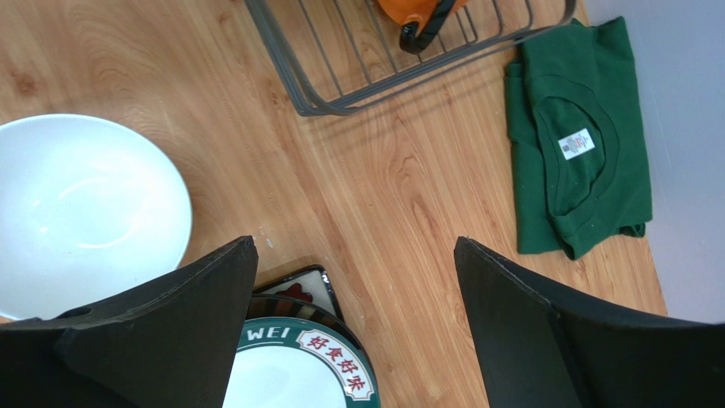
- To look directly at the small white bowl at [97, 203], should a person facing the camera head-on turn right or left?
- Right
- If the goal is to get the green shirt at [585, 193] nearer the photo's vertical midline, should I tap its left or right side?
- Right
